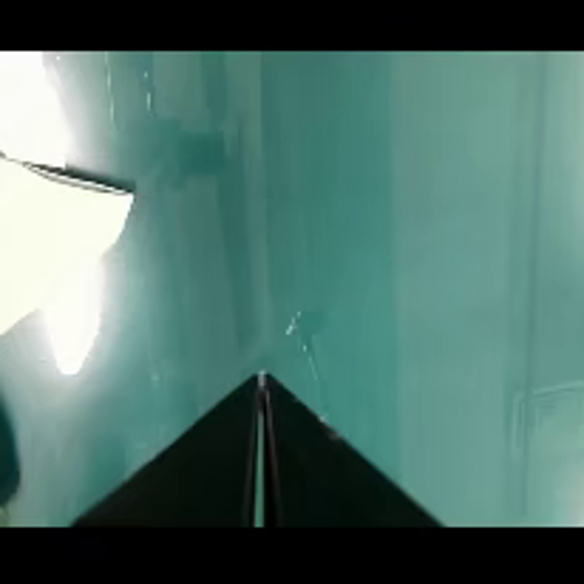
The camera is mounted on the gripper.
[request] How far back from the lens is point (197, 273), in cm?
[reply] 34.7
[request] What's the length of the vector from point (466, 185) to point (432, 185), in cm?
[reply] 1.9
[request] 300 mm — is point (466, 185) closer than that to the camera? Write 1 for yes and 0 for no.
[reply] 0
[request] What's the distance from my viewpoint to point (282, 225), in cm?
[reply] 34.9
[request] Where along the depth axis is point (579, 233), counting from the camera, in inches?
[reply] 15.1
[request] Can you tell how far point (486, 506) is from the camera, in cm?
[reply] 42.6
